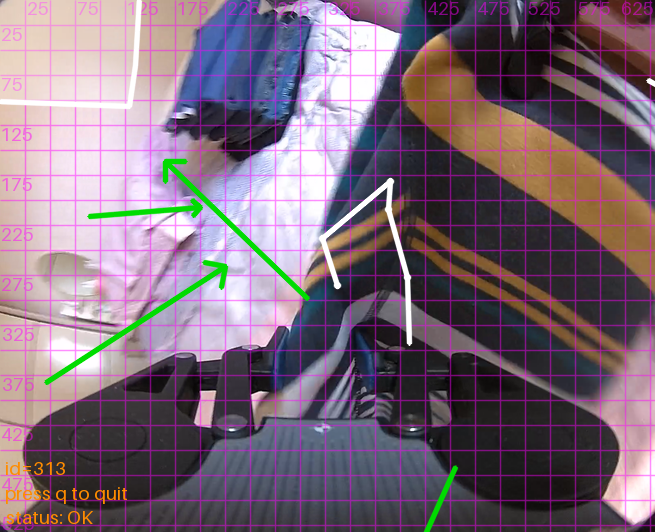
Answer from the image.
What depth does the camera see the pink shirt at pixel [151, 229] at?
749 mm
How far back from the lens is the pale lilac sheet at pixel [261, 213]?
535 mm
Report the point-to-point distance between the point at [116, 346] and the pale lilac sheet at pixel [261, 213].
1711 mm
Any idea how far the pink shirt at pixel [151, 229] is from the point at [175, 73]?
722 mm
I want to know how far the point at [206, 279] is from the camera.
709 mm
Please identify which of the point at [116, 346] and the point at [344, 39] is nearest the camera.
The point at [344, 39]
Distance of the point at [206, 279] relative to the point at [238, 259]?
168 mm
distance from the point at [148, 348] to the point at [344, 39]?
1162 mm
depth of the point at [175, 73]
950 mm
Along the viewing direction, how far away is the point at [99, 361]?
1452 mm
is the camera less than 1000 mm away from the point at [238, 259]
Yes
